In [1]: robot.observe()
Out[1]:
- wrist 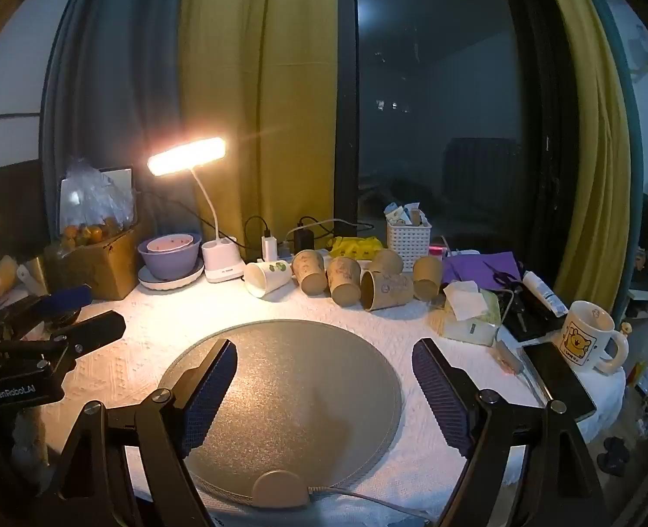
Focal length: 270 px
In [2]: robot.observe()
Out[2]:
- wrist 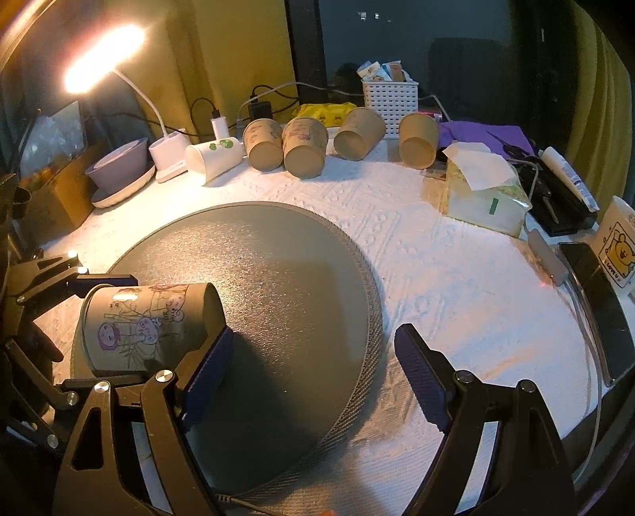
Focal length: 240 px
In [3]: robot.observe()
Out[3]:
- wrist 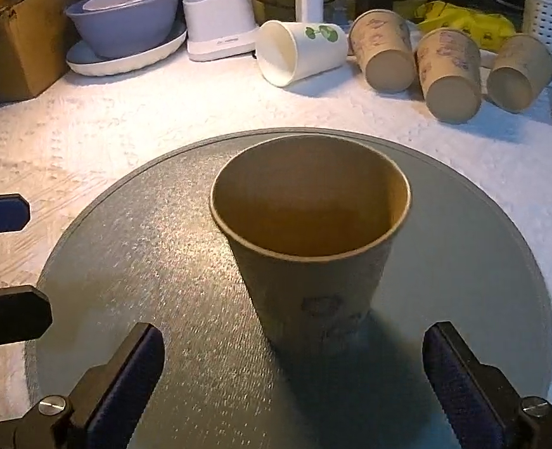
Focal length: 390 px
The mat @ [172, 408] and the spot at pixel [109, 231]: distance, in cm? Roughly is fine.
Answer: 13 cm.
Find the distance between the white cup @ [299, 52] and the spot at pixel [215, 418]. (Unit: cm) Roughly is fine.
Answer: 32 cm.
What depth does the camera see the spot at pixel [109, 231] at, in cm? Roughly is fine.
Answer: 25 cm.
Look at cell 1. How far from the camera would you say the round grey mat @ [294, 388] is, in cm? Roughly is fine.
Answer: 30 cm.
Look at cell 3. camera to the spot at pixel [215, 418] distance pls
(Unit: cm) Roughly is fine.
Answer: 16 cm.
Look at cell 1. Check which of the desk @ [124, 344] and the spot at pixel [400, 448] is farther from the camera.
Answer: The desk @ [124, 344].
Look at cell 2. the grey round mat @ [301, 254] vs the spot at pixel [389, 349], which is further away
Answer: The grey round mat @ [301, 254].
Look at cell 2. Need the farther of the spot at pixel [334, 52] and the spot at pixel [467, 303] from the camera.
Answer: The spot at pixel [334, 52].
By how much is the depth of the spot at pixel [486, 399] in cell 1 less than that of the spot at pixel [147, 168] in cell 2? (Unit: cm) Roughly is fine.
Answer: 34 cm.
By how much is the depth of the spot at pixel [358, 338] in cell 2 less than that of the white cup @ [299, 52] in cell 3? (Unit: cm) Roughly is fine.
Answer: 20 cm.
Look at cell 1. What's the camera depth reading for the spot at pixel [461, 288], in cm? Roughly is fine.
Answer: 41 cm.
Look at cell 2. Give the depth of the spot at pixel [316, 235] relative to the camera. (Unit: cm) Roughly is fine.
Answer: 22 cm.
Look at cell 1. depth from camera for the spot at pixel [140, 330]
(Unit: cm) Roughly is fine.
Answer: 39 cm.
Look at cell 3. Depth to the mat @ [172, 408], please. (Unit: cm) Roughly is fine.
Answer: 16 cm.
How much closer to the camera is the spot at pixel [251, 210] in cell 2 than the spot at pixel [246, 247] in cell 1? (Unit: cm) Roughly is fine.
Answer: 35 cm.
